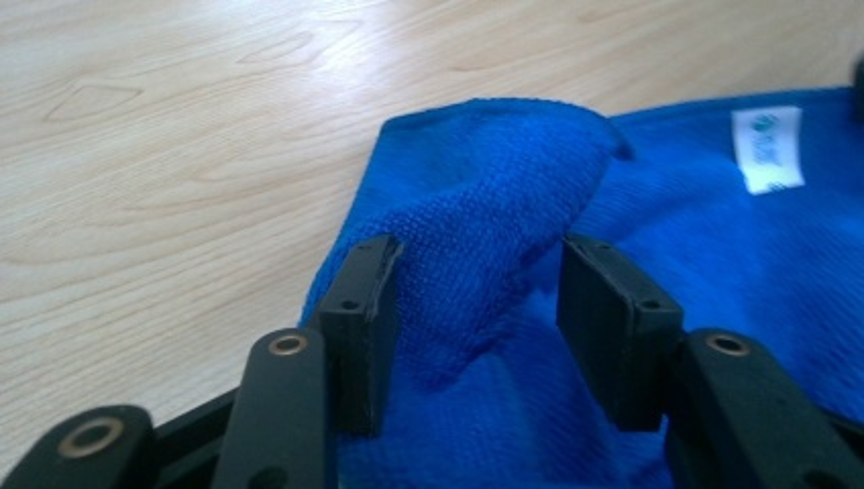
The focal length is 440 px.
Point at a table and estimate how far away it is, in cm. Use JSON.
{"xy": [184, 131], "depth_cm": 15.7}
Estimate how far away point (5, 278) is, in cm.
12.0
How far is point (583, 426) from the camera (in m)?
0.09
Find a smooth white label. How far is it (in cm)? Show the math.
Position in the image: (767, 149)
Endpoints: (737, 151), (800, 149)
Size in the image = √((800 - 737)² + (151 - 149)²) = 63 px
Actual size ≈ 2.6 cm
Depth = focal length × actual size / size in the image = 440 × 2.6 / 63 = 18.2 cm
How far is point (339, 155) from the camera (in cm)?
16.1
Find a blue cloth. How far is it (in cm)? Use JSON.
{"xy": [490, 204], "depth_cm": 11.7}
